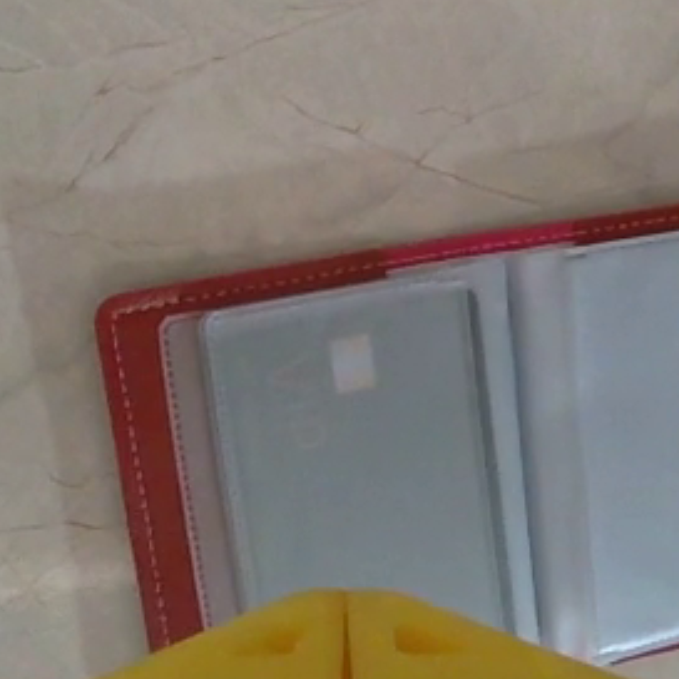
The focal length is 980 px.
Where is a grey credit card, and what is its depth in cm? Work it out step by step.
Location: (344, 394)
Edges: (221, 484), (490, 449)
Span in the image = sqrt((490 - 221)**2 + (484 - 449)**2) = 271 px
Real span ~ 5.6 cm
Distance from the camera = focal length * real span / span in the image = 980 * 5.6 / 271 = 20.3 cm
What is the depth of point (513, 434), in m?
0.20
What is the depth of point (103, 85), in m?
0.18
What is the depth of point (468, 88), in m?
0.20
